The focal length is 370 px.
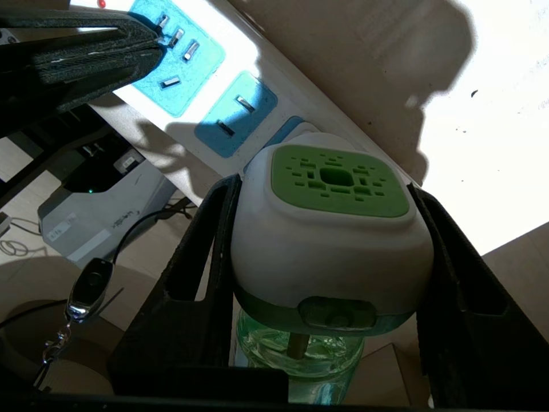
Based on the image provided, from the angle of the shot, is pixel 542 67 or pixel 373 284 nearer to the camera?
pixel 373 284

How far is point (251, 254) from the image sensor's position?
0.084 m

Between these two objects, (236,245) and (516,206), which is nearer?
(236,245)

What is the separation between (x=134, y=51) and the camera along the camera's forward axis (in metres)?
0.135

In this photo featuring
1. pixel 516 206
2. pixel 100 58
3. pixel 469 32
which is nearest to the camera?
pixel 100 58

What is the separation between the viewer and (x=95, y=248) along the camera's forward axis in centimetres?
87.9

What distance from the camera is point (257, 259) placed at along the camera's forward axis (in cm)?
8.3

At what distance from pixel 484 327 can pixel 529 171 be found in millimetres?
165

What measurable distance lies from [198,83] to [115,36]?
0.034 m

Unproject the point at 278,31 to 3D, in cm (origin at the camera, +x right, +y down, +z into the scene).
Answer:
(0.2, -7.7, 16.4)

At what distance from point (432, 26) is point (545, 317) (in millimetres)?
1606

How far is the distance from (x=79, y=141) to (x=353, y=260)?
78.2 cm

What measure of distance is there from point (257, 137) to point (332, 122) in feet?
0.107

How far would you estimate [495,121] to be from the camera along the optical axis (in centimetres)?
18.2

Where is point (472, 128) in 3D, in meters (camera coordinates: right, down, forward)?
(0.101, -0.040, 0.184)

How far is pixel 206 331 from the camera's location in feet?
0.232

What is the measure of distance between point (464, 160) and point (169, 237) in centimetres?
109.9

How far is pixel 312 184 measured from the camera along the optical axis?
0.094 meters

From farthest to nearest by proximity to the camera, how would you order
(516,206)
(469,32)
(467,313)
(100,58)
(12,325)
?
1. (12,325)
2. (516,206)
3. (469,32)
4. (100,58)
5. (467,313)

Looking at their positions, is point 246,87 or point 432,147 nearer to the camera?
point 246,87

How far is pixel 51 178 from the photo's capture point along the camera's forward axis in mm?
1059

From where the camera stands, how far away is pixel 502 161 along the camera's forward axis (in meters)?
0.192

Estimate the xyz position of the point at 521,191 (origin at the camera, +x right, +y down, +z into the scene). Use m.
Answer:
(0.140, -0.008, 0.201)
